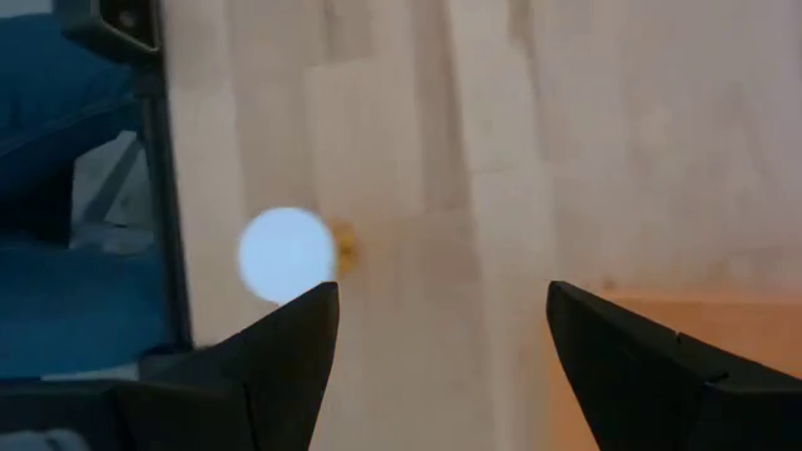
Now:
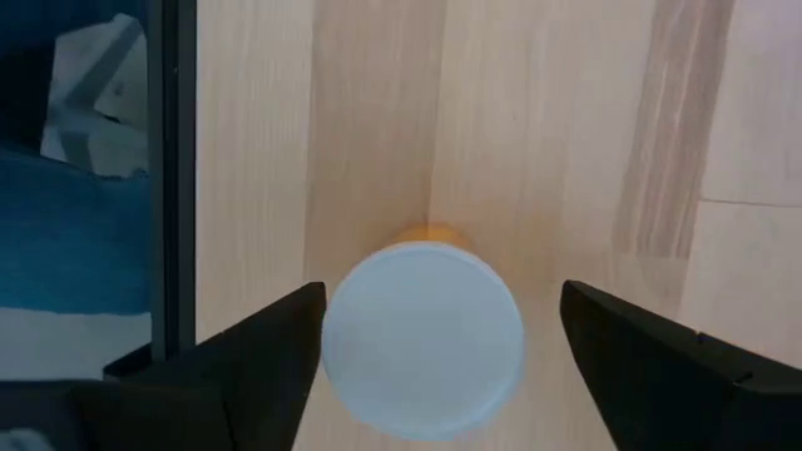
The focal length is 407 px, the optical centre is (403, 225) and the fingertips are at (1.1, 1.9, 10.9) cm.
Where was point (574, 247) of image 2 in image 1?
[404, 214]
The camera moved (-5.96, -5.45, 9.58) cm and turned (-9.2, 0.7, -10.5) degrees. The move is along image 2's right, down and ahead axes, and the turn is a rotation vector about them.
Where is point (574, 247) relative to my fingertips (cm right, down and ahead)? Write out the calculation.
Same point in image 1: (404, 214)
Lens distortion: small
Corrected for the turn = (404, 214) rotated by (9.2, -0.7, 10.5) degrees = (407, 148)
Disparity in x = 407 - 574 = -167 px
Pixels from centre = 407 - 403 = 4 px
Depth = (focal length * move right - pixels from centre * move ahead) / disparity = (407 * (-5.96) - 4 * 9.58) / (-167) = (-2425.72 - 38.32) / (-167) = -2464.04 / (-167) = 14.8 cm
Right of the camera = (x - centre x) * depth / focal length = (574 - 403) * 14.8 / 407 = 6.2 cm
Down from the camera = (y - centre y) * depth / focal length = (247 - 225) * 14.8 / 407 = 0.8 cm
From the fingertips = (right, down, depth) - fingertips = (6.2, 0.8, 14.8) - (1.1, 1.9, 10.9) = (5.1, -1.1, 3.9) cm
Would the fingertips close on that exact spot? no
